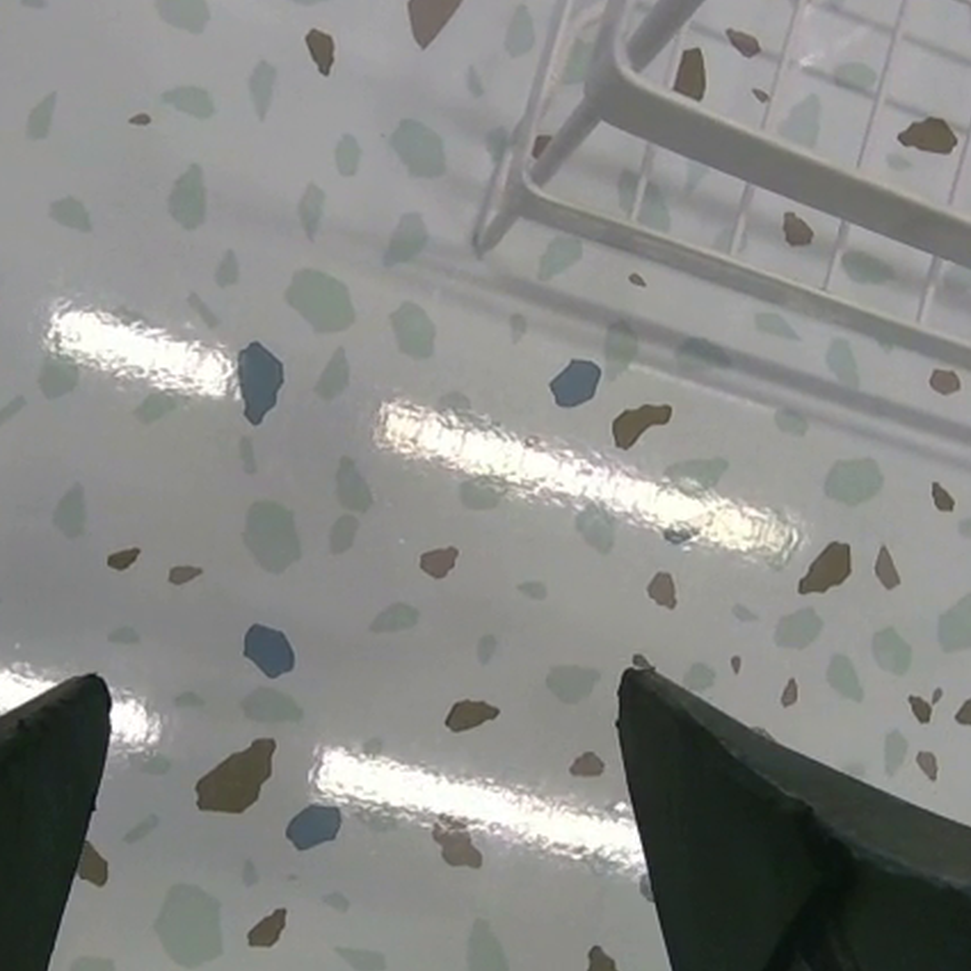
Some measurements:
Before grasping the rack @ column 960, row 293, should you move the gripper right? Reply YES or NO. YES.
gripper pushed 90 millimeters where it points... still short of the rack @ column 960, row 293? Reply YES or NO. YES.
